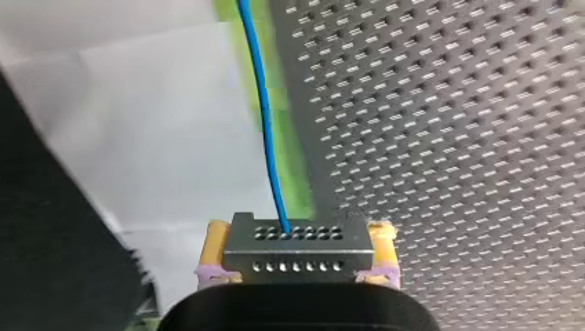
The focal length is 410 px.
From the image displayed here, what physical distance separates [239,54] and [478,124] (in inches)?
8.65

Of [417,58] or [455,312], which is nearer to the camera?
[417,58]

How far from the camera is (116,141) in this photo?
500 millimetres

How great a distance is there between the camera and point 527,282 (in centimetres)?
41.9

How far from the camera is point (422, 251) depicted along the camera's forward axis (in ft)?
1.439

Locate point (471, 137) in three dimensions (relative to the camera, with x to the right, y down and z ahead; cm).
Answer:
(15.3, -3.4, 36.0)

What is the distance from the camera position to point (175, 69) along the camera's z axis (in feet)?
1.366

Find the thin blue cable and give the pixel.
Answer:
[265, 124]

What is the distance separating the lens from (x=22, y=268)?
49.9 centimetres

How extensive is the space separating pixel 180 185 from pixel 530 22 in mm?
391

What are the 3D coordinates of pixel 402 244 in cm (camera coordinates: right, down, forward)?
(11.5, 7.2, 44.1)

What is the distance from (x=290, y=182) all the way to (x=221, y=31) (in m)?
0.165

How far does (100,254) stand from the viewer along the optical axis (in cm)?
58.9

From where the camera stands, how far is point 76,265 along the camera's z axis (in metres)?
0.555

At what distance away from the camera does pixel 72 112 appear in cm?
49.5

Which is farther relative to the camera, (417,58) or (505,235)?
(505,235)

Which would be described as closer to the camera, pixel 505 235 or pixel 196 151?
pixel 505 235

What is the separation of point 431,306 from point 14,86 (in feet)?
1.824
